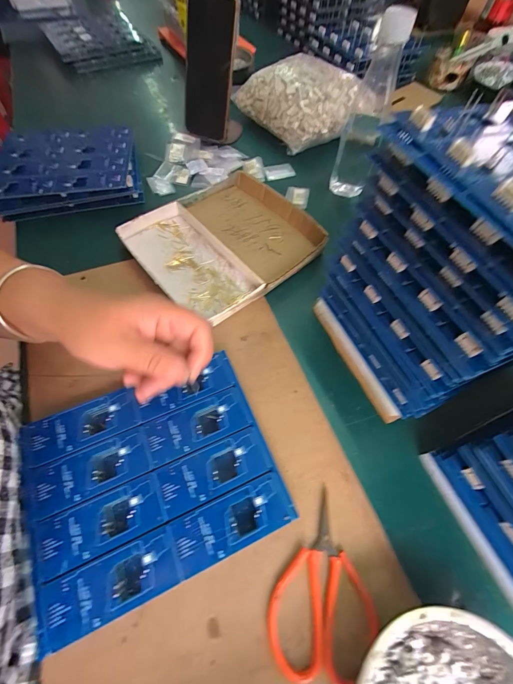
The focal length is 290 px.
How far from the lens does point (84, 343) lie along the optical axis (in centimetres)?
20.0

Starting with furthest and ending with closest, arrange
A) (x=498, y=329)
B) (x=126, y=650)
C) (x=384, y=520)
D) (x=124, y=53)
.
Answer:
(x=124, y=53)
(x=384, y=520)
(x=126, y=650)
(x=498, y=329)

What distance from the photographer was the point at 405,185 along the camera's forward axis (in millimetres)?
203

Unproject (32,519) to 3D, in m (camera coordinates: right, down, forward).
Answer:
(-0.173, 0.138, 0.227)

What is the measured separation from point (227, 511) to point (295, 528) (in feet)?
0.199

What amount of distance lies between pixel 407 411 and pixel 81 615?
301mm

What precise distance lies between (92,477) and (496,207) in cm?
33.1

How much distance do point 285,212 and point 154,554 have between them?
41.0 centimetres

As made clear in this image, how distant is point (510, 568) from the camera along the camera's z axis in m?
0.222

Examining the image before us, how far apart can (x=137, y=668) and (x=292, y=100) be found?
2.306 ft

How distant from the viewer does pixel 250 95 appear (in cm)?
53.9

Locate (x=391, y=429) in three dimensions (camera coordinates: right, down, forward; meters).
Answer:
(0.133, 0.086, 0.287)

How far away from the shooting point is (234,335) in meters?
0.332

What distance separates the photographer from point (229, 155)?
0.492 meters

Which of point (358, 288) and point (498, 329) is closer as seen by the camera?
point (498, 329)

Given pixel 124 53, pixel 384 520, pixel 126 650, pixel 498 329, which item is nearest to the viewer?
pixel 498 329

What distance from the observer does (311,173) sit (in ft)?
1.674

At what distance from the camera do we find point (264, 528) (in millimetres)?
229

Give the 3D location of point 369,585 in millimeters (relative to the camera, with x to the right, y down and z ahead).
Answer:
(88, 189, 227)

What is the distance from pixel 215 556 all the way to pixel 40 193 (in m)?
0.477

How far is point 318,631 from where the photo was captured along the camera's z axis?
21.4 centimetres

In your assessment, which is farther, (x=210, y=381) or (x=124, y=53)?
(x=124, y=53)

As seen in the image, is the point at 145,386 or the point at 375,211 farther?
the point at 375,211
